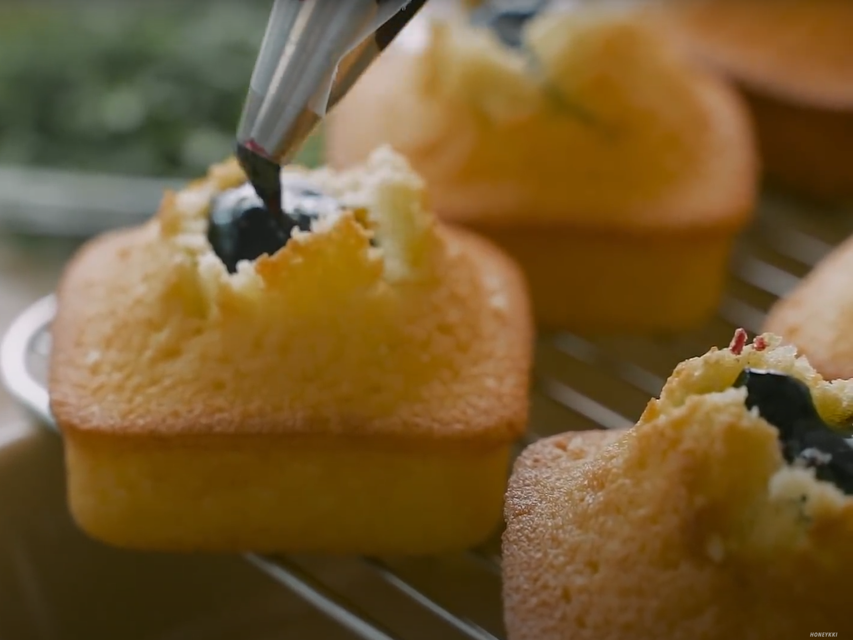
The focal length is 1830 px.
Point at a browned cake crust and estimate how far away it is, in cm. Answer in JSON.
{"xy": [291, 380], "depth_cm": 22.8}
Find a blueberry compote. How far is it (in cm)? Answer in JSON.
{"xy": [260, 221], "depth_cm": 23.1}
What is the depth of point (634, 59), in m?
0.28
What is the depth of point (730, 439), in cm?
19.0
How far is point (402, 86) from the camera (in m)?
0.29
